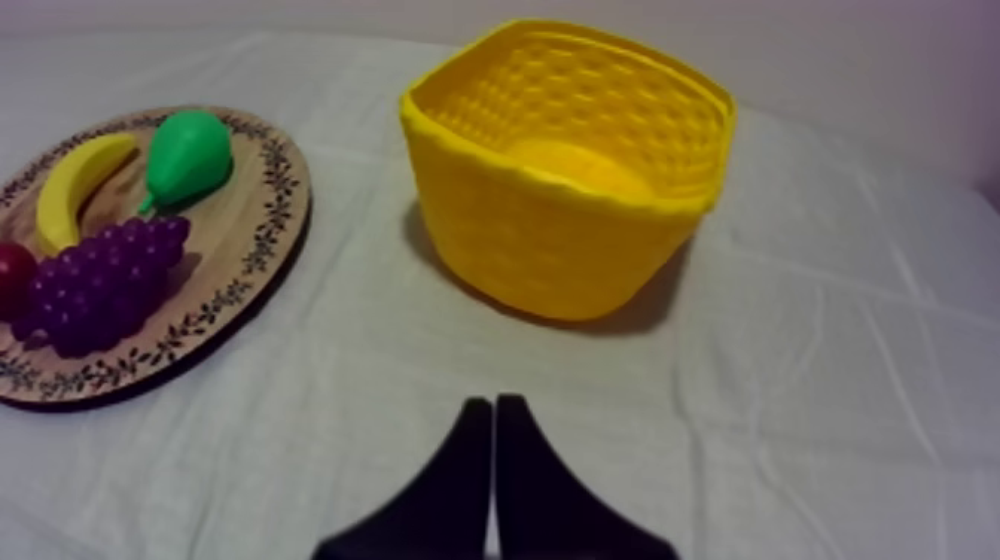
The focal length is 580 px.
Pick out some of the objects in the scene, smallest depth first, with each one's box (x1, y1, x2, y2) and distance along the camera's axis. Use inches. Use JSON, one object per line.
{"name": "purple grape bunch", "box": [12, 216, 190, 357], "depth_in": 10.1}
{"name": "yellow toy banana", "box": [36, 133, 137, 256], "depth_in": 13.0}
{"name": "round wooden plate", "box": [0, 107, 311, 408], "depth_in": 13.7}
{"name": "green toy pear", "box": [140, 110, 232, 213], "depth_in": 13.7}
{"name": "yellow plastic basket", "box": [402, 21, 735, 320], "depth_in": 18.2}

